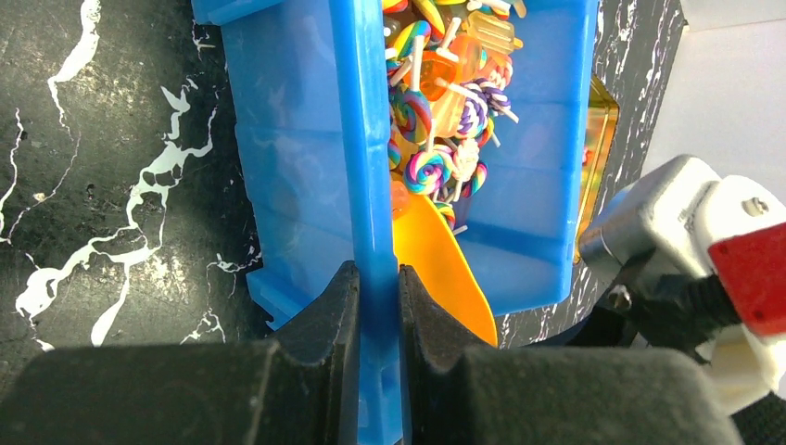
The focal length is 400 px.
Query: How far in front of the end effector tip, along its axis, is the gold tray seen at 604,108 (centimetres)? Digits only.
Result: 27.1
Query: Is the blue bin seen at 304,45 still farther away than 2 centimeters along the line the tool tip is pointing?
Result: Yes.
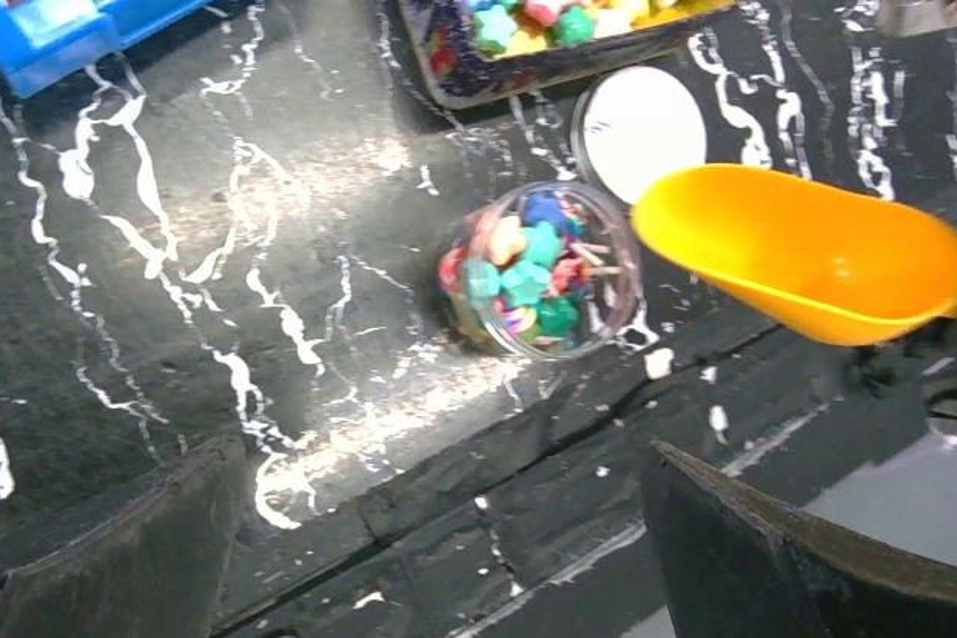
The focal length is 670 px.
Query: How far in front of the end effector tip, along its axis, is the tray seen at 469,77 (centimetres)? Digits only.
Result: 22.3
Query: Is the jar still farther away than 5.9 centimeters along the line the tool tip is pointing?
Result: Yes.
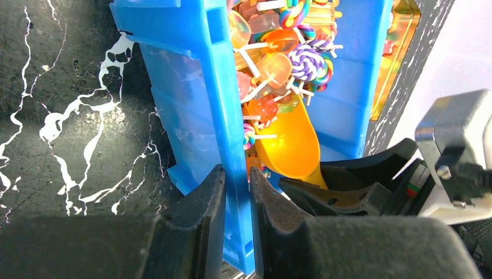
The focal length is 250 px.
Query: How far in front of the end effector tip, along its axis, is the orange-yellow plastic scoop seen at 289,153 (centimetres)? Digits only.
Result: 6.9
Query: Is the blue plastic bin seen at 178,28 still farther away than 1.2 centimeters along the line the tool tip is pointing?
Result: Yes.
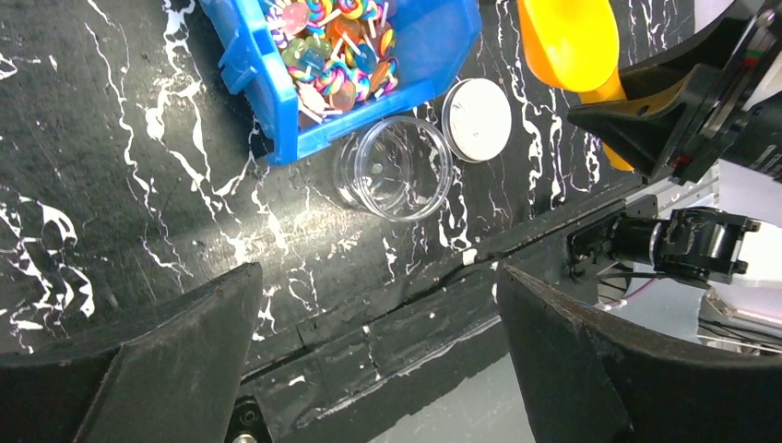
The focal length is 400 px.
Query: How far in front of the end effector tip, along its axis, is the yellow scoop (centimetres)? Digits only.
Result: 19.4
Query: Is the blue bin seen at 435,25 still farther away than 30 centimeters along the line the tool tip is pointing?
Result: No.
